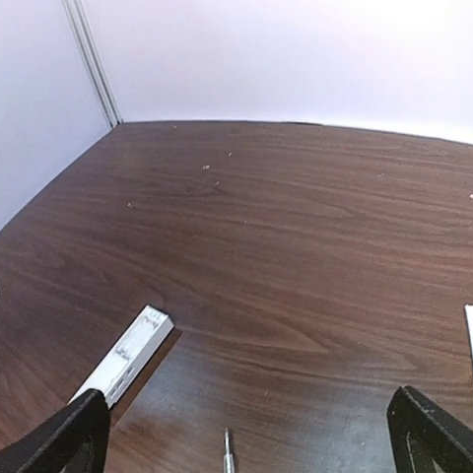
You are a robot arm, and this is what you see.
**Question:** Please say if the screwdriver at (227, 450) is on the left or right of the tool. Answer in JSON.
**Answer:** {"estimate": "left"}

